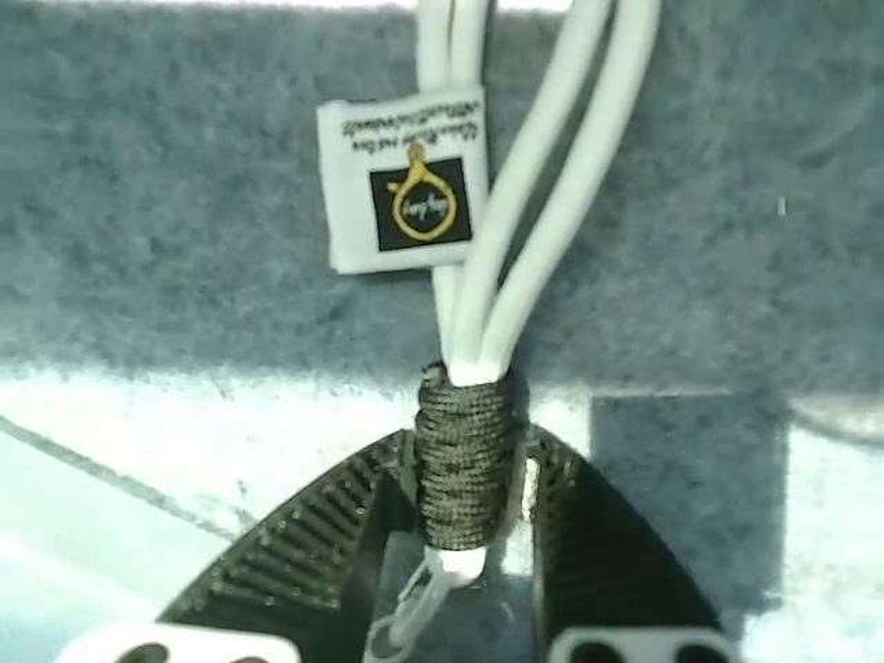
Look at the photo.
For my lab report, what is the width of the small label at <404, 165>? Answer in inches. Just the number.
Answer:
1.1
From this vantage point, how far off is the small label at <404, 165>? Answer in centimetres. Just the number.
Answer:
10.7
